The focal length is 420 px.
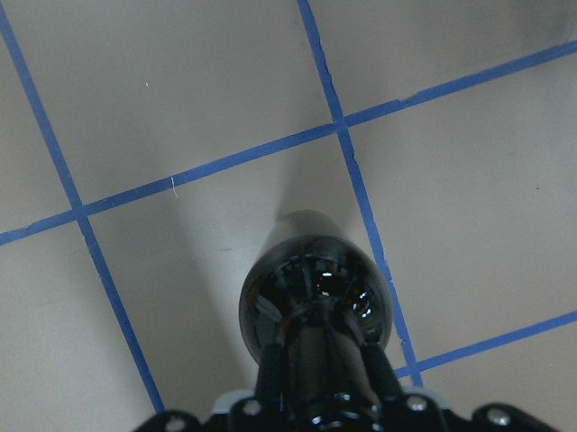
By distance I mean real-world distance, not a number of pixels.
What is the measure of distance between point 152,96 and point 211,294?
7.12 inches

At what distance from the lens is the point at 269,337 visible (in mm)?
179

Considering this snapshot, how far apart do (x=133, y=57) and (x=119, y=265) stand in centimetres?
18.2

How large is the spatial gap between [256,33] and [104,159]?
16.9 cm

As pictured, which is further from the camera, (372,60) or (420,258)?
(420,258)

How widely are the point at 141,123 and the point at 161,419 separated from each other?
299mm

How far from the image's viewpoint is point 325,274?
0.176m

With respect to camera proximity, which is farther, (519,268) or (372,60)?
(519,268)

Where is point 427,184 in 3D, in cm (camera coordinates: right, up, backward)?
(11.8, 2.5, -36.8)

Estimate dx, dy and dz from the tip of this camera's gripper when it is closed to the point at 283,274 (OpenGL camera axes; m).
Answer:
(-0.015, 0.034, -0.021)

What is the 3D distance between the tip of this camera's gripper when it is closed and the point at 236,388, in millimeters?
265

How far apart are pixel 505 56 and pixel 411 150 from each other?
111mm

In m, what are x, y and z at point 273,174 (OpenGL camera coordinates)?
(-0.018, 0.034, -0.364)

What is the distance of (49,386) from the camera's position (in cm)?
39.0

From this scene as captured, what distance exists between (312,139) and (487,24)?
0.175m

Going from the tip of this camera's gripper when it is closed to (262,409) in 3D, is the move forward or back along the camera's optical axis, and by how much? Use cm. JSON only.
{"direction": "back", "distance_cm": 4.8}

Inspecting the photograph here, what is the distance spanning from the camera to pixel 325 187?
1.204ft

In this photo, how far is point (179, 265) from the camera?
14.76 inches

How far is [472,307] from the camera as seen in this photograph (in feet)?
1.266

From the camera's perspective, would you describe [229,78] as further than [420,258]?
No

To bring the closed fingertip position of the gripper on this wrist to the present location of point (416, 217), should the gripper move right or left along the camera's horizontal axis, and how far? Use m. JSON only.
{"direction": "right", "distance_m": 0.099}

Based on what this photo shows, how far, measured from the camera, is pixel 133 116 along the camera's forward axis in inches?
13.97

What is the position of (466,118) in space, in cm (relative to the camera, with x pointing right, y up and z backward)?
(14.9, 8.2, -36.0)

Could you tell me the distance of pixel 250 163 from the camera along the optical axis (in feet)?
1.189

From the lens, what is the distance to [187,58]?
34.9cm
